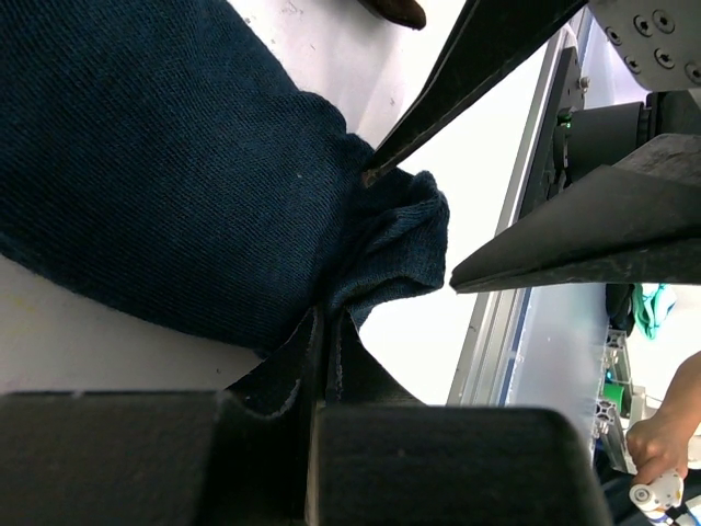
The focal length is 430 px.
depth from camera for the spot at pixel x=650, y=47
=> Approx. 11.0 cm
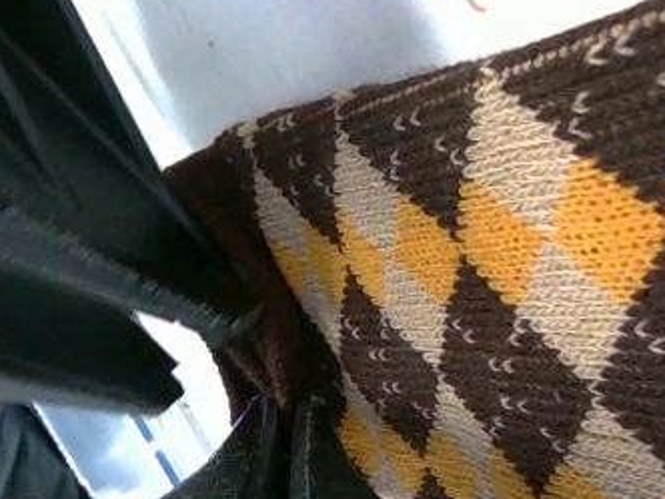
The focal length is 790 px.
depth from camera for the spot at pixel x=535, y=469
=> Approx. 10.5 cm
